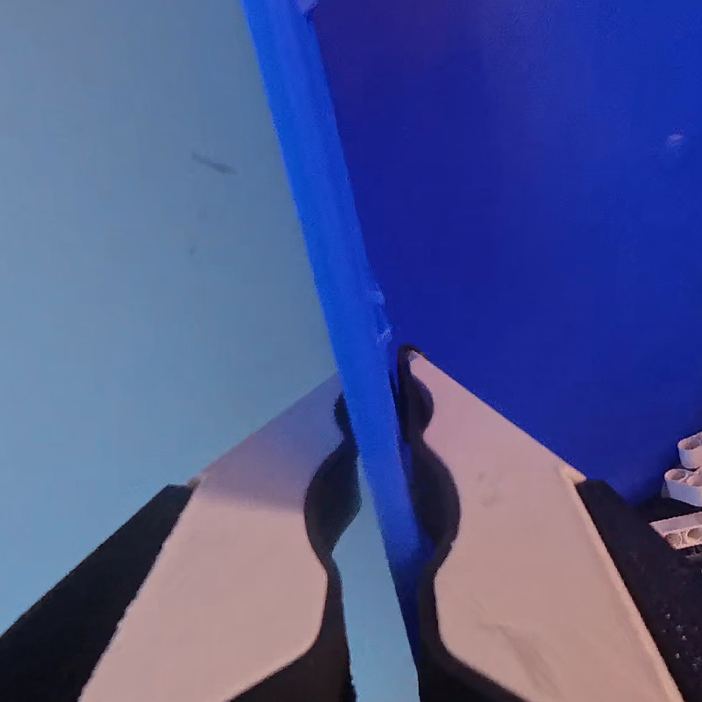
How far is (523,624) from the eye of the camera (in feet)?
0.23

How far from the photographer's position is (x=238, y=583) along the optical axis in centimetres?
7.8

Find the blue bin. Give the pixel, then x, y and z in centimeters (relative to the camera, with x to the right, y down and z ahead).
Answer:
(579,20), at (5.8, -7.9, 16.5)

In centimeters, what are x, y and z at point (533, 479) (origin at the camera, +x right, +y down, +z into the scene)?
(2.9, 2.1, 9.4)

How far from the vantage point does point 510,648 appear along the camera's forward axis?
67 millimetres

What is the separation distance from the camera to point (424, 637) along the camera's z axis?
6.9 centimetres

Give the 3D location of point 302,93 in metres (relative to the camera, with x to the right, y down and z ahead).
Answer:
(-0.005, -0.030, 0.083)

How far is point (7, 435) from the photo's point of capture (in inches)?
7.10

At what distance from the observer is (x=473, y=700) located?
0.06 metres

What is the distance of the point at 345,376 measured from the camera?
9.7cm

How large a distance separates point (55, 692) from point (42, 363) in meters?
0.12

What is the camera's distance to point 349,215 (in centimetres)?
10.5
